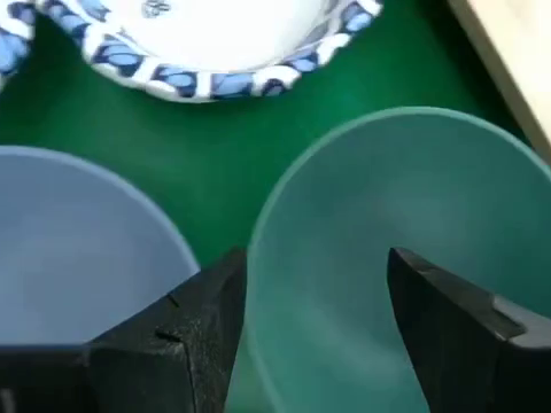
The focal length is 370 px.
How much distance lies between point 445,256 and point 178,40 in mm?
190

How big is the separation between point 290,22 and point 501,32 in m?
0.113

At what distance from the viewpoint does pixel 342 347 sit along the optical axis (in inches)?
7.47

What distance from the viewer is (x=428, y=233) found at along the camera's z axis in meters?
0.194

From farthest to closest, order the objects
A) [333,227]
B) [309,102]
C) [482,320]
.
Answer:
1. [309,102]
2. [333,227]
3. [482,320]

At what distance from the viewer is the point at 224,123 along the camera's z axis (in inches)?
8.35

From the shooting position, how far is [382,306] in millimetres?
199

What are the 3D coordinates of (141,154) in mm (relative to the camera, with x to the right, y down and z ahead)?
(-73, -29, 207)

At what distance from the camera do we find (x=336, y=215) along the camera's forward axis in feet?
0.626

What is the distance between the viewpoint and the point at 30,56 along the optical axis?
20.8 centimetres

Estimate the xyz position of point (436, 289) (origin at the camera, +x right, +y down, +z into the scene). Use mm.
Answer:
(34, 17, 76)

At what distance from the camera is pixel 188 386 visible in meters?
0.063

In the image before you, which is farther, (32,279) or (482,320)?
(32,279)

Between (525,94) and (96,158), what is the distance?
8.96 inches

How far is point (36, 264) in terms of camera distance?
0.648 ft

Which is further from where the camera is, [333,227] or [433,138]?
[333,227]

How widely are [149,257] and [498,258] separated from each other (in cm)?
17.3

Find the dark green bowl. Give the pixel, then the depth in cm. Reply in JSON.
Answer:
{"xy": [419, 230], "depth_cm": 19.5}
